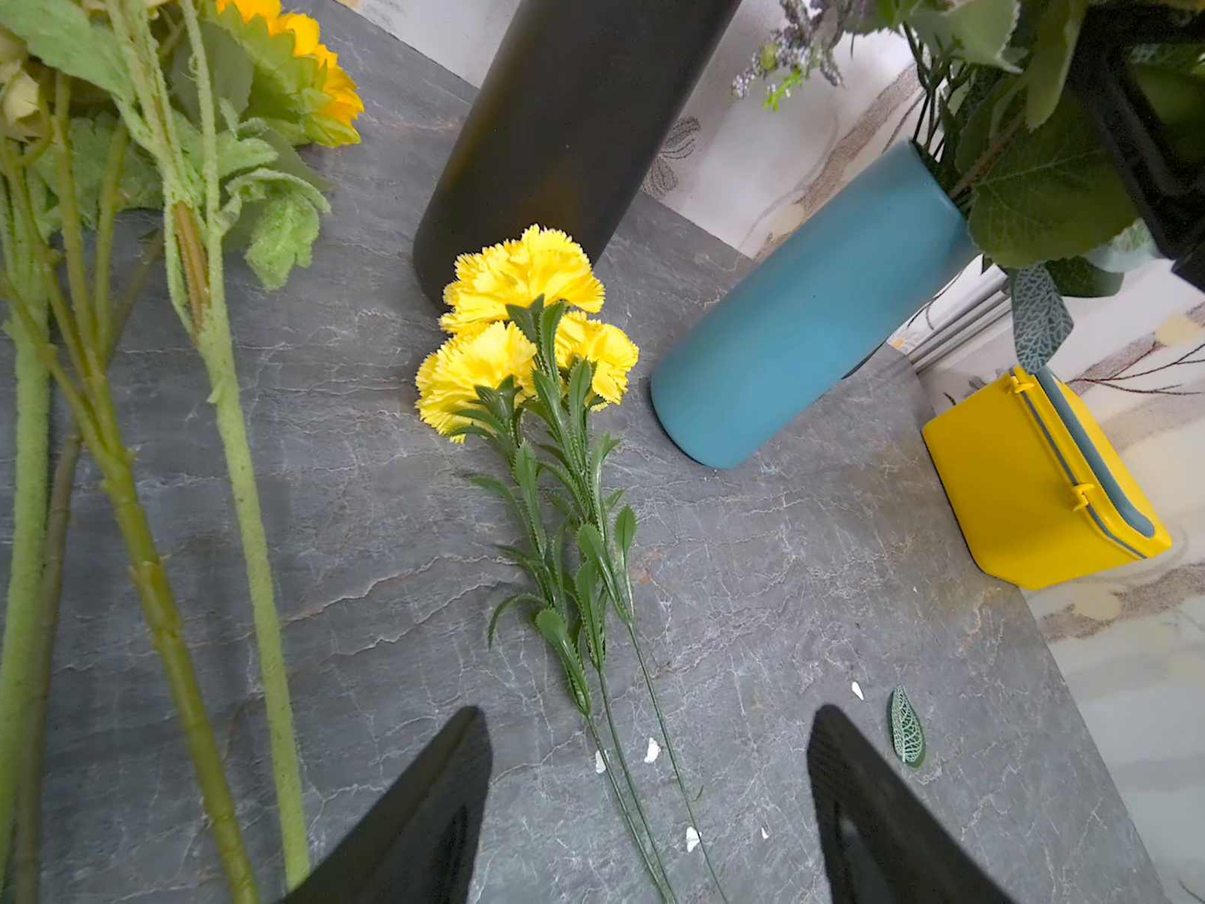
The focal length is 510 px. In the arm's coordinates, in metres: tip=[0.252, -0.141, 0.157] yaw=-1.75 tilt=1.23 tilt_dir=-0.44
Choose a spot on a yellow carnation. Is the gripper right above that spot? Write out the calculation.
Yellow carnation: at (528, 268)
Where the gripper would land: (413, 803)
Error right in the image ≈ -0.027 m (as if seen from straight overhead; perspective puts the point's pixel right of the landing spot)
Error up in the image ≈ 0.178 m
Image right, in the arm's axes = (cos(yaw), sin(yaw)) = (cos(-1.75), sin(-1.75)) = (-0.178, -0.984)
Image up, in the arm's axes = (-sin(yaw), cos(yaw)) = (0.984, -0.178)
Move = error right × image right + error up × image up = -0.027 × (-0.178, -0.984) + 0.178 × (0.984, -0.178) = (0.180, -0.005) m
Target = tip + move = (0.252, -0.141) + (0.180, -0.005) = (0.432, -0.146) m
Distance to move = √(0.180² + (-0.005)²) = 0.180 m
Lined up (within 0.02 m)? 0.180 ≥ 0.02, so no
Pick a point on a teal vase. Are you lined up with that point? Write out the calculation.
Teal vase: at (854, 271)
Where the gripper would land: (413, 803)
Error right in the image ≈ 0.118 m
Error up in the image ≈ 0.213 m
Image right, in the arm's axes = (cos(yaw), sin(yaw)) = (cos(-1.75), sin(-1.75)) = (-0.178, -0.984)
Image up, in the arm's axes = (-sin(yaw), cos(yaw)) = (0.984, -0.178)
Move = error right × image right + error up × image up = 0.118 × (-0.178, -0.984) + 0.213 × (0.984, -0.178) = (0.189, -0.154) m
Target = tip + move = (0.252, -0.141) + (0.189, -0.154) = (0.441, -0.295) m
Distance to move = √(0.189² + (-0.154)²) = 0.244 m
Lined up (within 0.02 m)? 0.244 ≥ 0.02, so no
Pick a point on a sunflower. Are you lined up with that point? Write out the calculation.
Sunflower: at (302, 96)
Where the gripper would land: (413, 803)
Error right in the image ≈ -0.146 m
Error up in the image ≈ 0.274 m
Image right, in the arm's axes = (cos(yaw), sin(yaw)) = (cos(-1.75), sin(-1.75)) = (-0.178, -0.984)
Image up, in the arm's axes = (-sin(yaw), cos(yaw)) = (0.984, -0.178)
Move = error right × image right + error up × image up = -0.146 × (-0.178, -0.984) + 0.274 × (0.984, -0.178) = (0.296, 0.095) m
Target = tip + move = (0.252, -0.141) + (0.296, 0.095) = (0.548, -0.046) m
Distance to move = √(0.296² + 0.095²) = 0.311 m
Lined up (within 0.02 m)? 0.311 ≥ 0.02, so no
